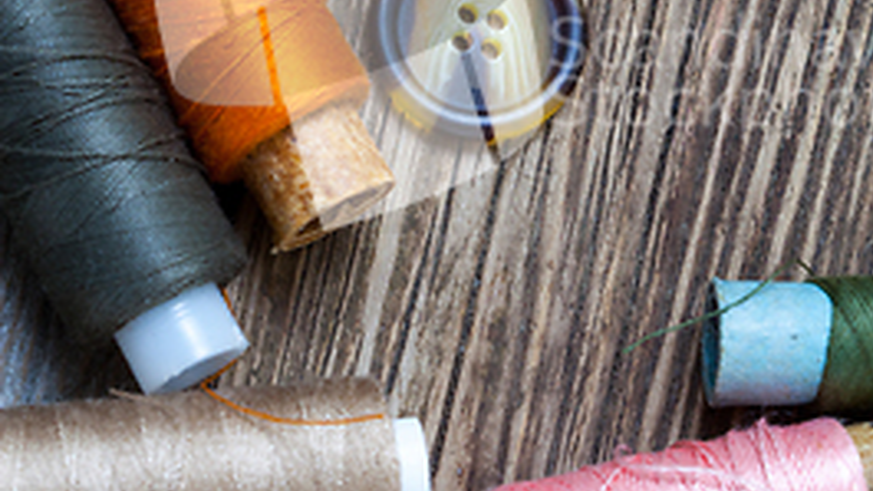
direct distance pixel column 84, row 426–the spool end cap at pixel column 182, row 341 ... 1.5 cm.
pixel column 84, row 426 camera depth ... 27.0 cm.
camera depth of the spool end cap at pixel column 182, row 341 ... 27.5 cm.
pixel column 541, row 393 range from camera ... 29.5 cm.
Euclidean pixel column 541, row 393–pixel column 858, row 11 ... 6.5 cm.
